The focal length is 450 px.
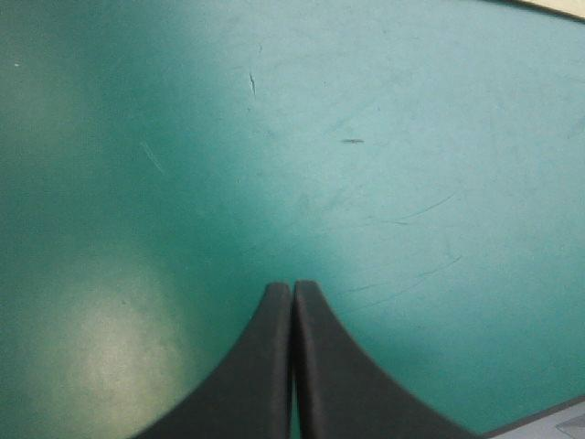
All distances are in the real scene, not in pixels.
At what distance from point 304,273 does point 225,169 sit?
2.16 inches

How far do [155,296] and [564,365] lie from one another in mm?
163

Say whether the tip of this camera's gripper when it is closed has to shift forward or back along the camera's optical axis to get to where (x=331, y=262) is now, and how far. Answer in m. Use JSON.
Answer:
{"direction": "forward", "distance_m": 0.065}

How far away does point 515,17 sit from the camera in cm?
19.7

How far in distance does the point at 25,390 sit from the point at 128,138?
0.108 m

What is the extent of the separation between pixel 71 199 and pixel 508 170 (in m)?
0.182

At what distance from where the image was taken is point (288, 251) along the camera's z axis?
186 millimetres

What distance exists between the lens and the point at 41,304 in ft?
0.606

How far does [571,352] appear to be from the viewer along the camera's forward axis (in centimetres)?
17.8

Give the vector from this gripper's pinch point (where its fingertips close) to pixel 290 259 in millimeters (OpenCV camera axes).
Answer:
(-1, -6, 65)

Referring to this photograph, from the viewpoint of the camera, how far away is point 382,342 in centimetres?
18.0

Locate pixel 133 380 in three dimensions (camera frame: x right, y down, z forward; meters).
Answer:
(-0.061, 0.072, 0.180)

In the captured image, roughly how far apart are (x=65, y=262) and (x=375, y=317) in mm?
128

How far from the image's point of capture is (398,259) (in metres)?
0.184

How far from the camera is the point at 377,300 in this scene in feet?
0.598

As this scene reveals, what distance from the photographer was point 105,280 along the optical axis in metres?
0.186

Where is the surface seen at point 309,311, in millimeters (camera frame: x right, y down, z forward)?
(4, 25, 98)

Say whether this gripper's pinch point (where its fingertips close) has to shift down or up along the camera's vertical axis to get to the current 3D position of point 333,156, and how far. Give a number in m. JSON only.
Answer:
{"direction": "up", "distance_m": 0.048}

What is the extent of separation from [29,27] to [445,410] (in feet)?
0.775

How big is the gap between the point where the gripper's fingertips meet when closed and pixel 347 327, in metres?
0.068

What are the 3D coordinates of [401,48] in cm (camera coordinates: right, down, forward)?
(4.9, -6.5, 19.7)

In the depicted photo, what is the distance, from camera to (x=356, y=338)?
18.0cm
